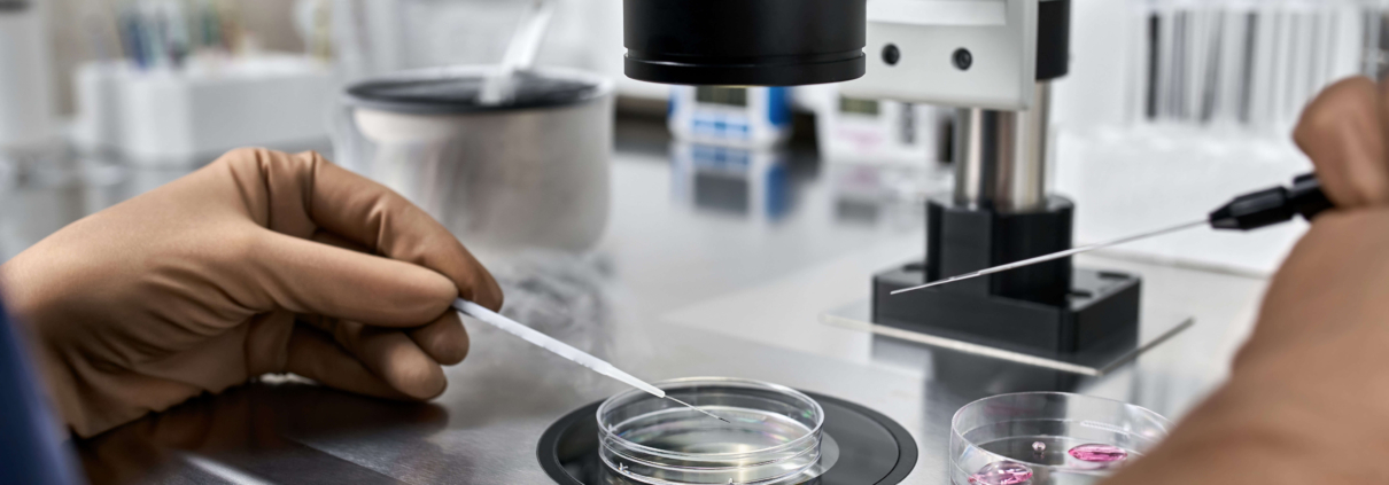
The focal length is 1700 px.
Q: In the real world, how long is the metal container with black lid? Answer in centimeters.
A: 11.0 cm
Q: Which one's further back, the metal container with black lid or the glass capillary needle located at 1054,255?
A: The metal container with black lid
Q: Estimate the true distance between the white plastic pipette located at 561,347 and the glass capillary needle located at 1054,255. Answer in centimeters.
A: 15.9 cm
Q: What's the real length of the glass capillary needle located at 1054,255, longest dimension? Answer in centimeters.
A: 9.3 cm
